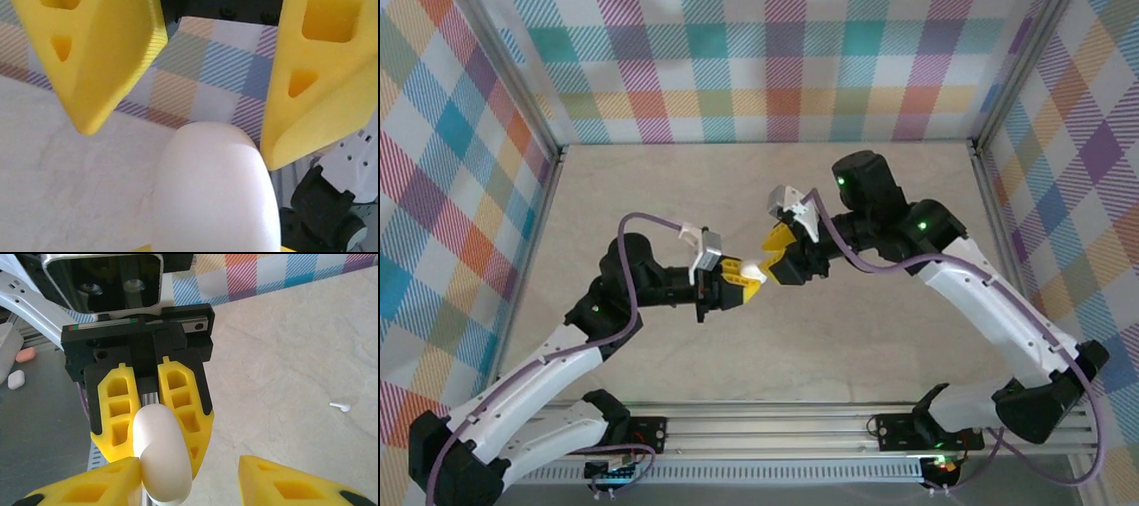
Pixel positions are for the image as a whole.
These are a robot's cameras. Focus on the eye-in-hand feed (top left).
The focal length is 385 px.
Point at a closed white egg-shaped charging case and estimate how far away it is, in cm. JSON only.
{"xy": [216, 223], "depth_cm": 5.4}
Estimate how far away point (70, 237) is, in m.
0.462
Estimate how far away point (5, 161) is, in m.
0.540
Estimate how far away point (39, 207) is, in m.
0.486
